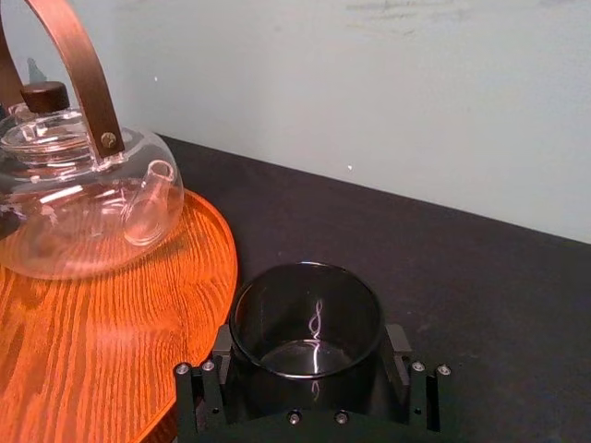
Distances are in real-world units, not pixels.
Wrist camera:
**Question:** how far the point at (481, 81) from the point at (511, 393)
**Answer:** Approximately 0.222 m.

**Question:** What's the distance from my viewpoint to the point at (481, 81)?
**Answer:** Approximately 0.280 m.

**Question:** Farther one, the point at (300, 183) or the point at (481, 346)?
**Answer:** The point at (300, 183).

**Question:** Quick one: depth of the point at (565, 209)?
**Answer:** Approximately 0.289 m.

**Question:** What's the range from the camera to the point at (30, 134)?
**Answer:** Approximately 0.241 m.

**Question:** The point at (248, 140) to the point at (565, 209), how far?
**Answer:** Approximately 0.327 m.

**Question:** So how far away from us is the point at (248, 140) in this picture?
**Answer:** Approximately 0.442 m.

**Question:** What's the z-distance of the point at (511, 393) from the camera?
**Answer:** Approximately 0.185 m.

